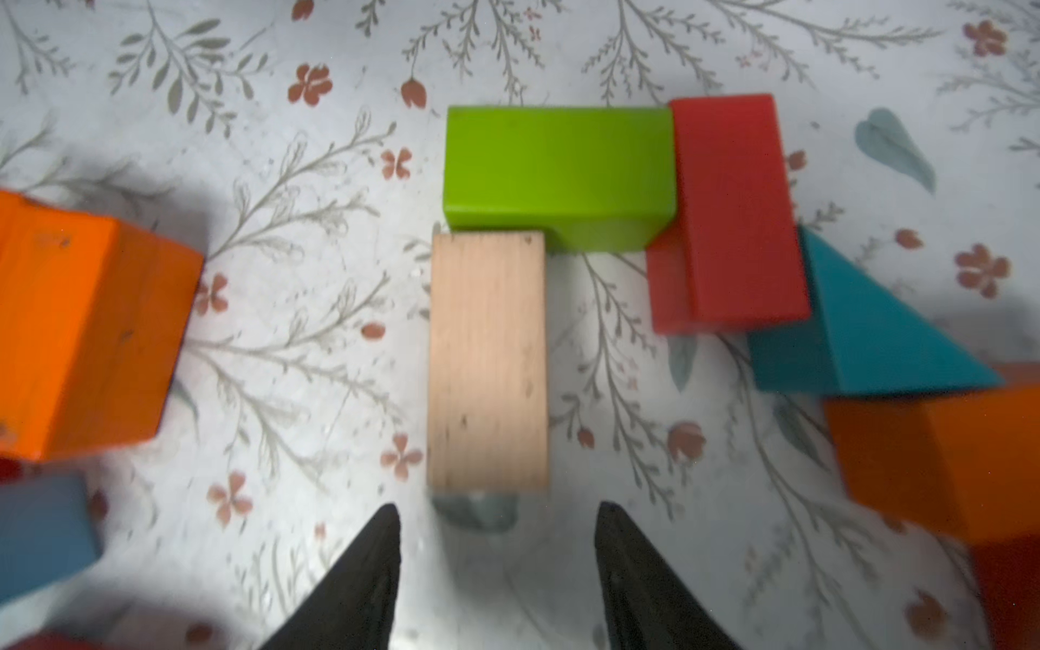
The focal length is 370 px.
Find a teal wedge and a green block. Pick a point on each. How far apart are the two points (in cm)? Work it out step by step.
Teal wedge: at (878, 337), depth ~ 8.7 cm
Green block: at (556, 169), depth ~ 9.5 cm
Offset across the image ~ 8.6 cm
Depth offset = 9.5 - 8.7 = 0.8 cm
Straight-line distance = sqrt(offset across the image**2 + depth offset**2) = sqrt(8.6**2 + 0.8**2) = 8.6 cm
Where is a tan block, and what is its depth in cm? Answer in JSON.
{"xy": [486, 361], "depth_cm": 8.8}
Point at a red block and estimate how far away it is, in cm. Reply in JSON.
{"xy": [732, 207], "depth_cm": 9.3}
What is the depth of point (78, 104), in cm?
13.5
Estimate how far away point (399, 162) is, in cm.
12.8
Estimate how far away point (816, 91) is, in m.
0.127
